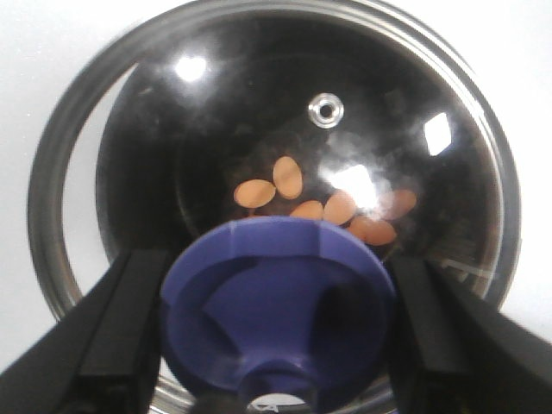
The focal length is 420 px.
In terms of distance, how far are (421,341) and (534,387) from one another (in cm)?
2.2

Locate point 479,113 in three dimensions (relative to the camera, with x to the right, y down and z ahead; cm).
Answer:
(8.5, -3.2, 17.8)

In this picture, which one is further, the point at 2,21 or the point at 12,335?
the point at 12,335

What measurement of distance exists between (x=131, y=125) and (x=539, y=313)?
265 millimetres

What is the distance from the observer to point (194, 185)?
224 millimetres

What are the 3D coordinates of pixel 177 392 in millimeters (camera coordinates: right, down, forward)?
(-43, 88, 186)

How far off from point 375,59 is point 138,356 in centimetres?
14.5

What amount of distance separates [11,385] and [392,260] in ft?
0.273

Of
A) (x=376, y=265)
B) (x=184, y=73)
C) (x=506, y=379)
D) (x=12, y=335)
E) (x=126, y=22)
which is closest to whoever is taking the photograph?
(x=506, y=379)

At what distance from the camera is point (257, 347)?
9.7cm

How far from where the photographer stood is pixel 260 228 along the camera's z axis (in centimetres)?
8.9

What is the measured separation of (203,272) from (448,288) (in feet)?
0.175

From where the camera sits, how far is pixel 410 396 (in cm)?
8.5

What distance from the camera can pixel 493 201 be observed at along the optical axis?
18.3 centimetres

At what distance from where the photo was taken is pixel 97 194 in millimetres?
205

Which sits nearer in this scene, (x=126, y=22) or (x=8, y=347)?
(x=126, y=22)

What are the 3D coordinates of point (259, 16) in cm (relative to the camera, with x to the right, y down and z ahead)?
(-0.7, -6.6, 16.4)

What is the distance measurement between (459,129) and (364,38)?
0.186 feet

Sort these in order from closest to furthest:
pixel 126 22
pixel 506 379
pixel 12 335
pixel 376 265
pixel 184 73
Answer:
pixel 506 379 → pixel 376 265 → pixel 184 73 → pixel 126 22 → pixel 12 335

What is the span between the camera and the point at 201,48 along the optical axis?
0.566 feet

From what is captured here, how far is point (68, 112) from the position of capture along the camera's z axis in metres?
0.156

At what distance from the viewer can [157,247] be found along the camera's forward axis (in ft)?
0.742

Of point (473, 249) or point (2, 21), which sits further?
point (2, 21)
